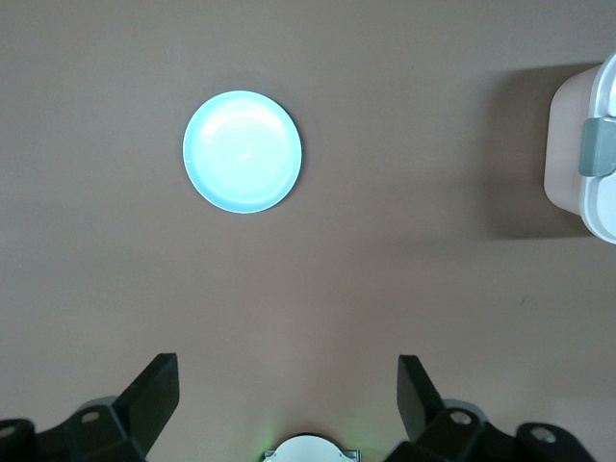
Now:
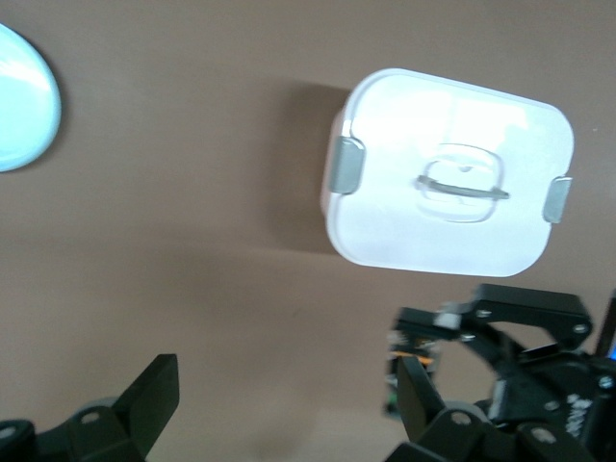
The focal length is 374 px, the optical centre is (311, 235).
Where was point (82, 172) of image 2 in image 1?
[321, 198]
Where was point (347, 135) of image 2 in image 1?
[602, 114]
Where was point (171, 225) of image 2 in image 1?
[398, 232]
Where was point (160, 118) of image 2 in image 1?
[379, 138]
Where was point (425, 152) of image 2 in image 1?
out of view
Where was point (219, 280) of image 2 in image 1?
[446, 277]
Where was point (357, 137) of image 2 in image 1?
[615, 114]
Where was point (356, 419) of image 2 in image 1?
[603, 408]
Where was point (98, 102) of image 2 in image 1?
[328, 136]
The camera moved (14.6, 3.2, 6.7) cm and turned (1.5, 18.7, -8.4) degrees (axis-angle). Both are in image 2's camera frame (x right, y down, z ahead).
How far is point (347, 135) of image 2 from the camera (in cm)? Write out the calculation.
Same point in image 1: (602, 114)
Lens distortion: small
Corrected for the turn = (602, 114) rotated by (-1.5, -18.7, 8.4) degrees = (451, 172)
Parallax in x = 451 - 347 = 104 px
Pixels from centre = 451 - 311 = 140 px
Depth = (focal length * move right - pixels from centre * move ahead) / parallax = (374 * 14.6 - 140 * 6.7) / 104 = (5460.4 - 938) / 104 = 4522.4 / 104 = 43.5 cm
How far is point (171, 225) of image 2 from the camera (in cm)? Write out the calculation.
Same point in image 1: (398, 232)
Lens distortion: small
Corrected for the turn = (398, 232) rotated by (-1.5, -18.7, 8.4) degrees = (274, 245)
Parallax in x = 274 - 171 = 103 px
Pixels from centre = 274 - 311 = -37 px
Depth = (focal length * move right - pixels from centre * move ahead) / parallax = (374 * 14.6 - (-37) * 6.7) / 103 = (5460.4 - (-247.9)) / 103 = 5708.3 / 103 = 55.4 cm
